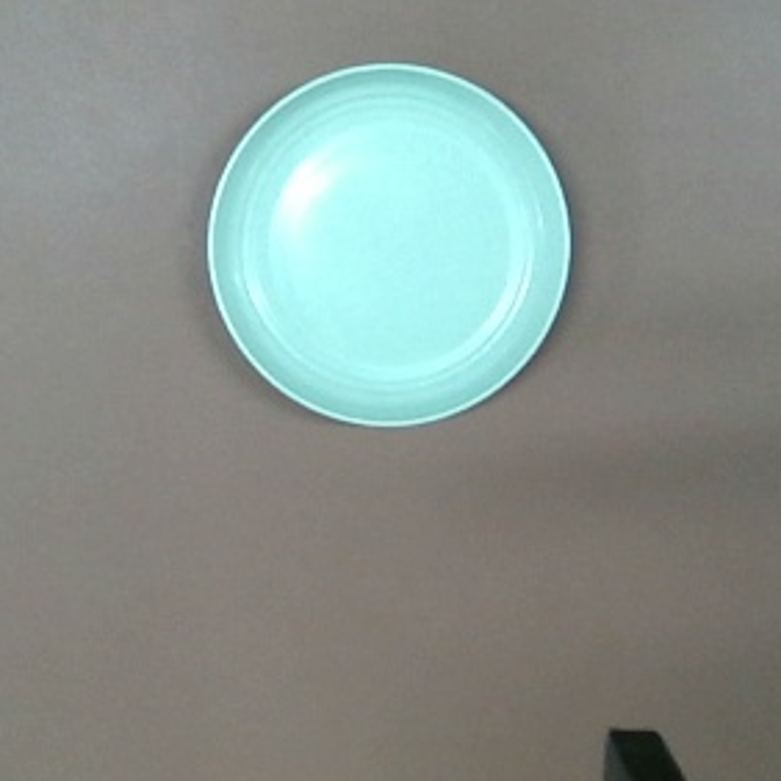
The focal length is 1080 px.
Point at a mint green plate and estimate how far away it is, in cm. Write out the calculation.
Location: (389, 228)
Edge pixels: (209, 245), (569, 245)
Size in the image = 569 - 209 = 360 px
True size ≈ 20.0 cm
Distance from the camera = focal length * true size / size in the image = 1080 * 20.0 / 360 = 60.0 cm
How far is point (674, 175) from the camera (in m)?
0.61
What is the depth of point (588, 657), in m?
0.66
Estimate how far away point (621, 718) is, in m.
0.67
